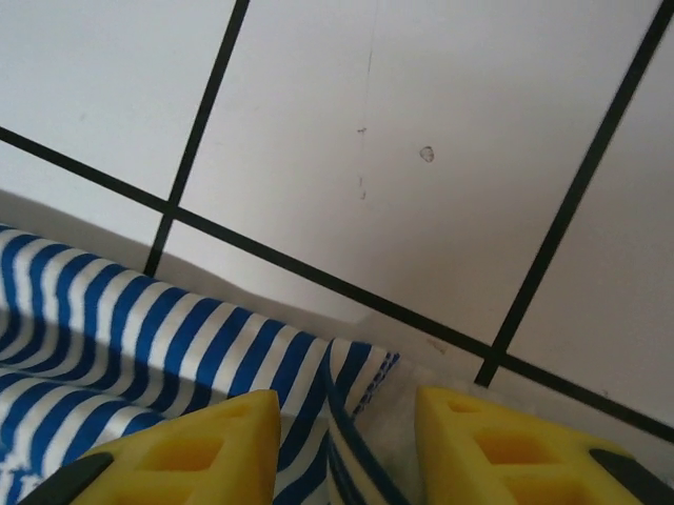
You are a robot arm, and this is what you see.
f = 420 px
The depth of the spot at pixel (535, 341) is 10.6 cm.
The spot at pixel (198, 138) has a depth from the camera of 11.8 cm.
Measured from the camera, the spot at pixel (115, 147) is 12.3 cm away.
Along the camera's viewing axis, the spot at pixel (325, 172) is 11.2 cm out.
